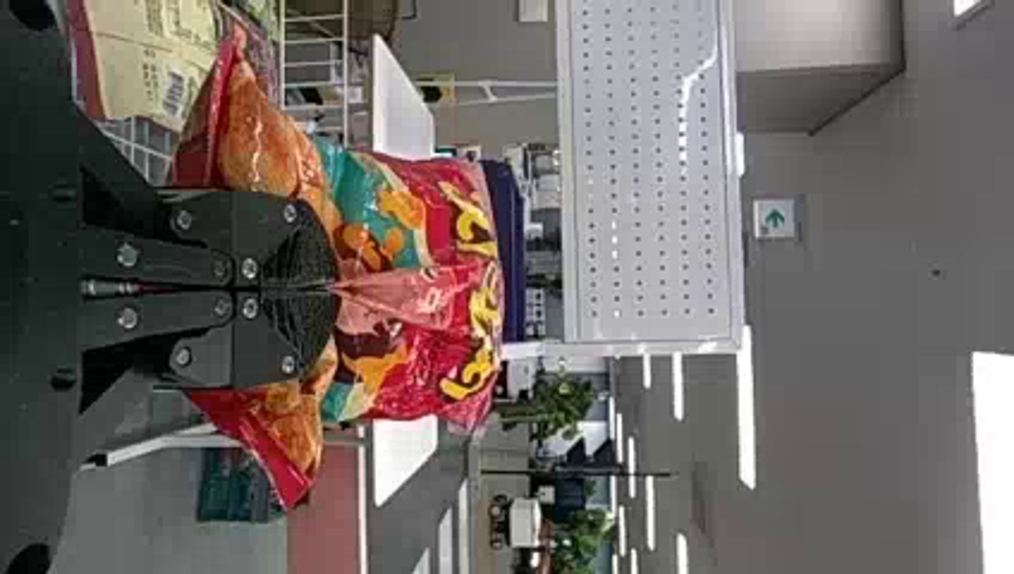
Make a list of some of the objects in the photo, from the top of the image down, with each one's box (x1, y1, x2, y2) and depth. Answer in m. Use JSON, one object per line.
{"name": "white pegboard panel", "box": [557, 0, 744, 352], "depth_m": 0.563}
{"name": "beige snack package", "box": [67, 0, 218, 132], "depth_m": 0.371}
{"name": "white table", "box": [371, 36, 438, 507], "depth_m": 1.510}
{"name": "green exit sign", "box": [753, 199, 799, 239], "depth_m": 3.070}
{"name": "green plastic crate", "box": [198, 450, 285, 524], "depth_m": 1.724}

